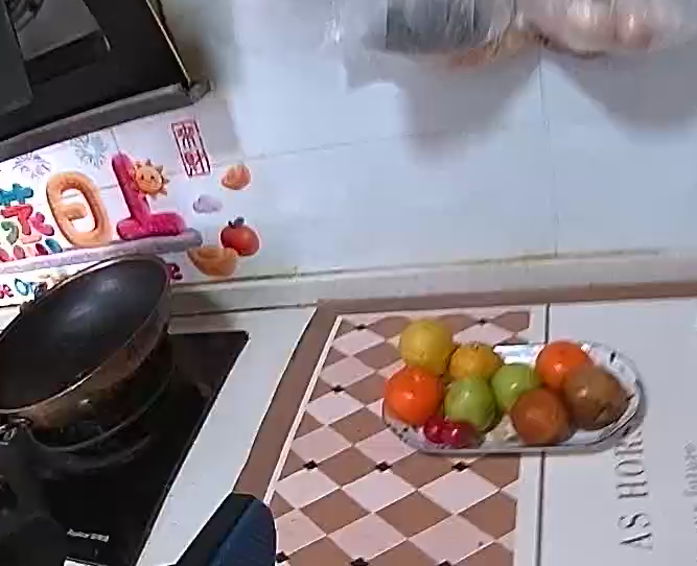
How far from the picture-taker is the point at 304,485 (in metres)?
0.66

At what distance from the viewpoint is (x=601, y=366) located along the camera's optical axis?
58.9cm

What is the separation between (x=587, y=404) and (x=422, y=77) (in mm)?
409

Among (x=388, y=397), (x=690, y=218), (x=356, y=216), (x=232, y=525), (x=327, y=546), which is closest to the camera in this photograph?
(x=232, y=525)

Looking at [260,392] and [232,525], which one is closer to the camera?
[232,525]

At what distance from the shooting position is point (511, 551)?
0.52 m

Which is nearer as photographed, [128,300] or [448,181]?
[448,181]

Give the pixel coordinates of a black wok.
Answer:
(73, 345)

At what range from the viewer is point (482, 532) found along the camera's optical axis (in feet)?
1.79

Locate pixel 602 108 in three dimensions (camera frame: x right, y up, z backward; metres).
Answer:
(0.281, 0.205, -0.677)

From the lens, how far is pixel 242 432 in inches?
29.49

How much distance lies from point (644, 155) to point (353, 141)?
35.3cm

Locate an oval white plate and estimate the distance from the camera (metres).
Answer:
(628, 367), 0.628 metres

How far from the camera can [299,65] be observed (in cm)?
74.7

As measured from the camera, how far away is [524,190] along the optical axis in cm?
76.6

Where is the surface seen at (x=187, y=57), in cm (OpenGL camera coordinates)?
(-21.8, 28.4, -77.7)

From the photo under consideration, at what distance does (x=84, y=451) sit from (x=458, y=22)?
0.67m

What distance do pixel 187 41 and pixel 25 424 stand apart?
490mm

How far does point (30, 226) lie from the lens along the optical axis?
1.02 meters
